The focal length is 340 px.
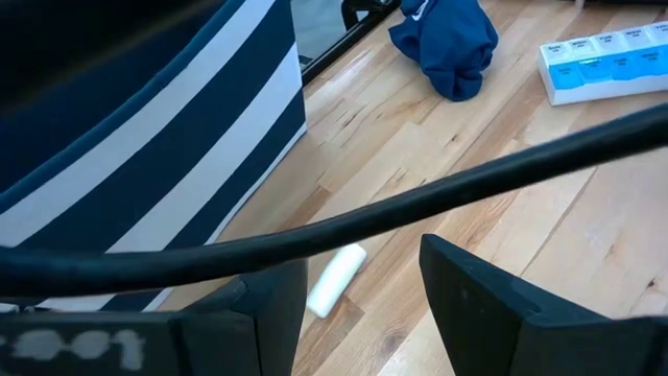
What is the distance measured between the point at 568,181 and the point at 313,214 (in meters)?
0.28

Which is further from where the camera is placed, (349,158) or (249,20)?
(349,158)

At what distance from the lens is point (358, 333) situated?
0.32m

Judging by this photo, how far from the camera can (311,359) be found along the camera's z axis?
31.8 cm

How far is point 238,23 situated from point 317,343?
11.85 inches

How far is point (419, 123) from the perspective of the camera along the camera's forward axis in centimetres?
46.6

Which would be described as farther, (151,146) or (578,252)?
(578,252)

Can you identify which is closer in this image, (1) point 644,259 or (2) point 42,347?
(2) point 42,347

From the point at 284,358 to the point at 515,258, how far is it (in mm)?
302

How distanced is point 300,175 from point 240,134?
12.9 centimetres

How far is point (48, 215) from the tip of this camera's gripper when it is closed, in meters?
0.23

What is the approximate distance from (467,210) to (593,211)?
114 millimetres

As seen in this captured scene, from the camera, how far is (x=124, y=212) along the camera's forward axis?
27.3 cm

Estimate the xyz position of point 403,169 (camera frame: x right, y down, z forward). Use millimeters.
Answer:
(84, -27, 425)

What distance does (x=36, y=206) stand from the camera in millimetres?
213

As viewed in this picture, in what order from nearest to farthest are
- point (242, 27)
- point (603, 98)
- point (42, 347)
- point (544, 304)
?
point (42, 347), point (544, 304), point (242, 27), point (603, 98)

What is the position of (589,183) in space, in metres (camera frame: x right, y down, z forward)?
(0.255, -0.008, 0.337)

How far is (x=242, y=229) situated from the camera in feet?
1.47

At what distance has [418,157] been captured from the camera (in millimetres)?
431

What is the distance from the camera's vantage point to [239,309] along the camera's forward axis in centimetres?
6.1

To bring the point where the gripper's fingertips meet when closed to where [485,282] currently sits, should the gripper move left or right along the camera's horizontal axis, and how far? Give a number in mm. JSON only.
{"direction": "right", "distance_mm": 22}

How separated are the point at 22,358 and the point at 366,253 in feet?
1.13

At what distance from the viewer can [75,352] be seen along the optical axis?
0.04 m

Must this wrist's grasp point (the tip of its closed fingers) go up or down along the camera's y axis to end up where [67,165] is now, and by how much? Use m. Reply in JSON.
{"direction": "up", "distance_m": 0.035}

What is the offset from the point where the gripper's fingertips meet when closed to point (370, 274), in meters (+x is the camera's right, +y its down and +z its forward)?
(0.025, 0.067, 0.244)

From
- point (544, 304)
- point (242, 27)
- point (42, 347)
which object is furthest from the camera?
point (242, 27)

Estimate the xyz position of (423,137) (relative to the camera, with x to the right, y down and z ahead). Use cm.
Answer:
(11.5, -7.1, 44.8)
